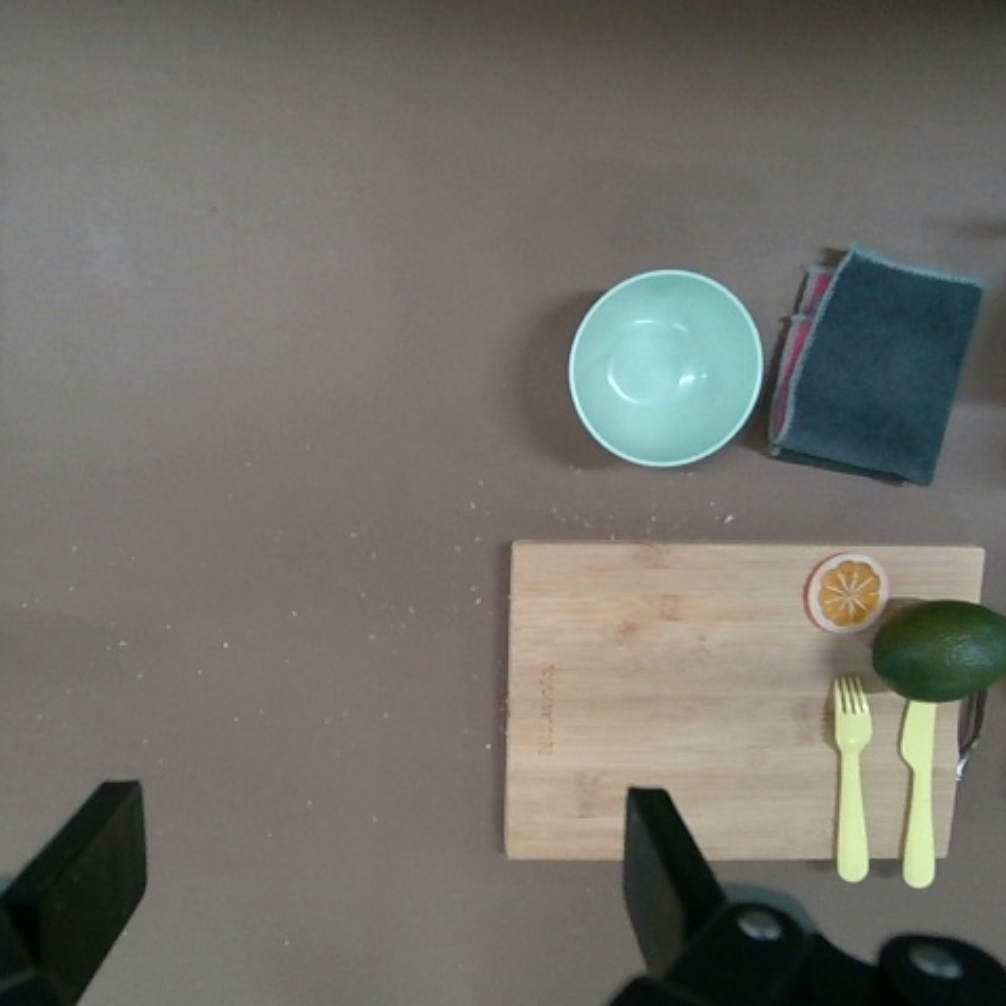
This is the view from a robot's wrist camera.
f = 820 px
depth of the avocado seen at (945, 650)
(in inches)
20.1
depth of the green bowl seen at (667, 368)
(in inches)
21.1
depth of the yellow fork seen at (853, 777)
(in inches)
22.8
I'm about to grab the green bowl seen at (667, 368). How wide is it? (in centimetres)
11.9
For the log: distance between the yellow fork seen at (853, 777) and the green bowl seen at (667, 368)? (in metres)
0.323
